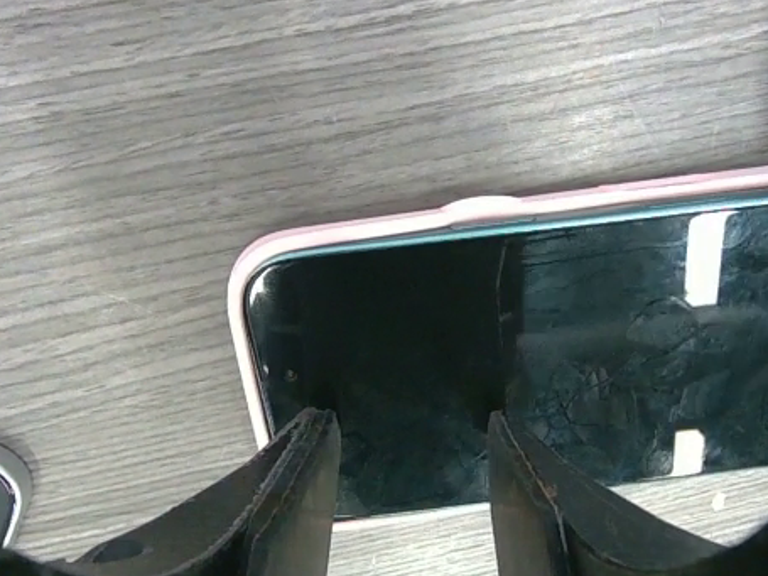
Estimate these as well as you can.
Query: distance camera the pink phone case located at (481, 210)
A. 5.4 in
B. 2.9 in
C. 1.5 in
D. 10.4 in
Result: A.
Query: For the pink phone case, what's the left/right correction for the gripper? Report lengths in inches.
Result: right by 0.6 in
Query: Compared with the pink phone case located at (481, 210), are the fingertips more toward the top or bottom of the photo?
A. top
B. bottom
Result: B.
